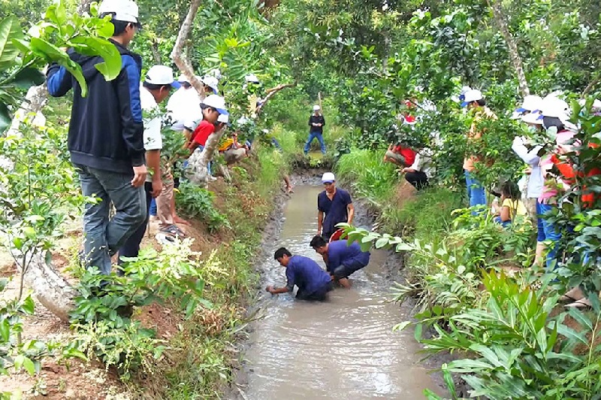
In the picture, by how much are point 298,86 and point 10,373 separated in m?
12.3

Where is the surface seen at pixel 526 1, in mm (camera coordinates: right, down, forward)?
(2777, -2435, 7309)

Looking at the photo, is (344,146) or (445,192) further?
(344,146)

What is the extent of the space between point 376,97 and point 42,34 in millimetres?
6288

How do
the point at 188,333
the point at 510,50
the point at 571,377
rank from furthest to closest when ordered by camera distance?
the point at 510,50, the point at 188,333, the point at 571,377

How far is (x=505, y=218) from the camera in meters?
5.57

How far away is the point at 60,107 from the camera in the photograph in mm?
13125

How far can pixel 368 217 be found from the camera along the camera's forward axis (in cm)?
962

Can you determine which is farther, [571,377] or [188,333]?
[188,333]

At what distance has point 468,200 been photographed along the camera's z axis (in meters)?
6.95

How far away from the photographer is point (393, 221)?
26.6ft

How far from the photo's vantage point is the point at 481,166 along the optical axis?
561cm

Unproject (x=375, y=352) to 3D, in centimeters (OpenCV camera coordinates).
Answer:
(66, 134, 524)

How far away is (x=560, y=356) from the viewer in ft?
9.52

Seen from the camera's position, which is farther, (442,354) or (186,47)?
(186,47)

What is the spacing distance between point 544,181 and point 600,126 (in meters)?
0.80

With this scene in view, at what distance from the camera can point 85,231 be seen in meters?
3.32

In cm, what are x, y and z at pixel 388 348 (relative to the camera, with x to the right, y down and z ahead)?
(79, 133, 531)

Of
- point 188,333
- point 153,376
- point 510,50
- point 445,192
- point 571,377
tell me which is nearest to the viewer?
point 571,377

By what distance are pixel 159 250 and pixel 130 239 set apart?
1.13 meters

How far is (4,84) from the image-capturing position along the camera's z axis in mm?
1317

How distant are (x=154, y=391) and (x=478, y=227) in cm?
335

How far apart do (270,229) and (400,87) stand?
3.35 meters
